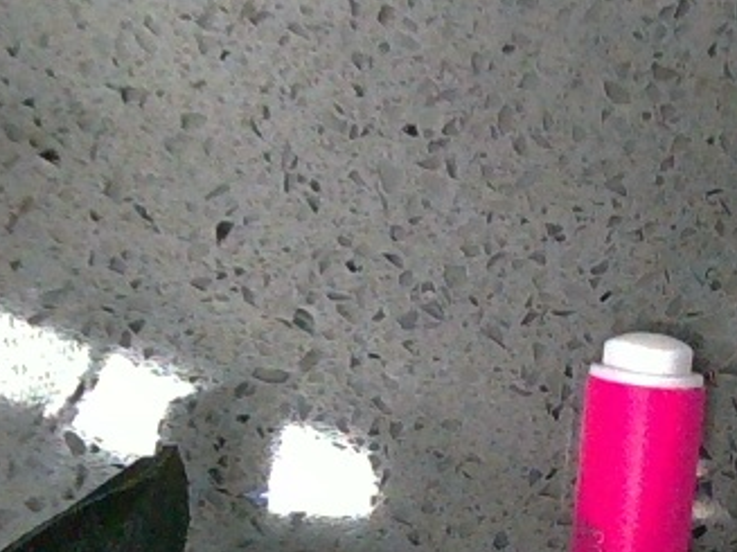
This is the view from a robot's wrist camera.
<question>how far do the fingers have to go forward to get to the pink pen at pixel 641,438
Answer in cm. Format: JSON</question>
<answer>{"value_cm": 1}</answer>
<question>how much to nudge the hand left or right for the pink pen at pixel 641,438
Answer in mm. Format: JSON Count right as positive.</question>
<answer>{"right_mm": 12}</answer>
